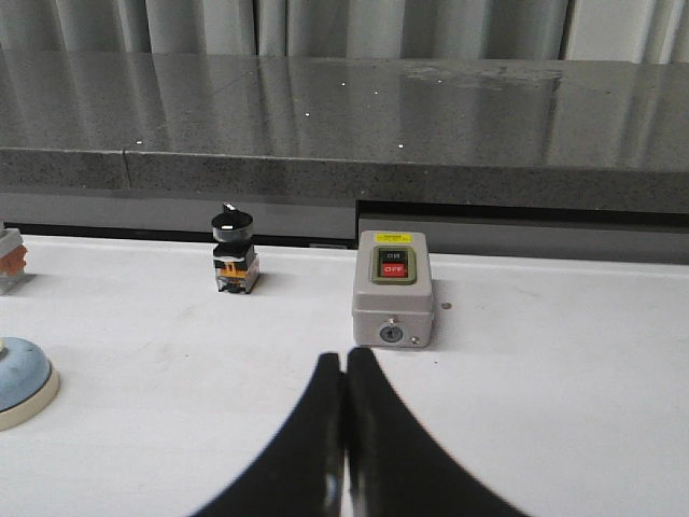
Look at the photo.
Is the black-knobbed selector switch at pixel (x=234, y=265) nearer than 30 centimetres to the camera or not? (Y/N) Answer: N
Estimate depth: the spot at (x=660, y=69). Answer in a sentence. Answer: It's roughly 92.8 centimetres from the lens.
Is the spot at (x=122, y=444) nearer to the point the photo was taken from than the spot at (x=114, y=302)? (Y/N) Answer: Y
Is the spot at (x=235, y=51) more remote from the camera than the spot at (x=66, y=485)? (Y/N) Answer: Y
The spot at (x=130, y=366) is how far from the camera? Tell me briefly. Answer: Looks like 38.3 centimetres.
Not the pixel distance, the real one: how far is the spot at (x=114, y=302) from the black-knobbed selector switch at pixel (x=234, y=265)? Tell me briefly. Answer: approx 10.7 centimetres
